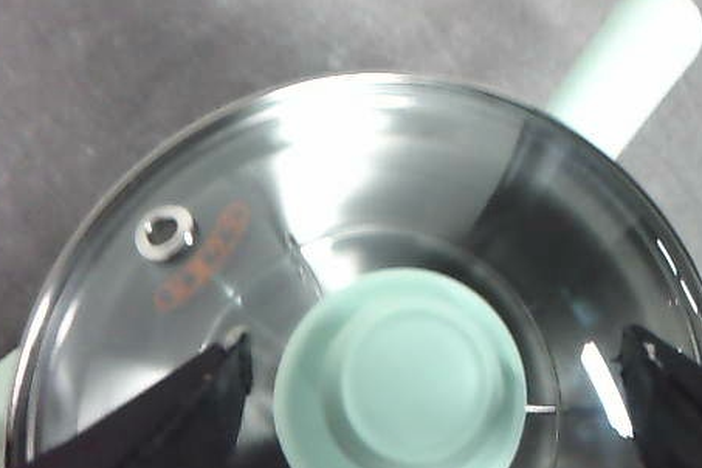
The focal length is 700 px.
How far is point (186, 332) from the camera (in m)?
0.170
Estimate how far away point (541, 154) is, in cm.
18.0
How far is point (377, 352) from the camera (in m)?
0.116
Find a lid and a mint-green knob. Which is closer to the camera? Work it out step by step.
Lid: pixel (323, 182), depth ≈ 18.1 cm
Mint-green knob: pixel (399, 391), depth ≈ 11.5 cm
Comparison: 11.5 < 18.1
Closer: mint-green knob
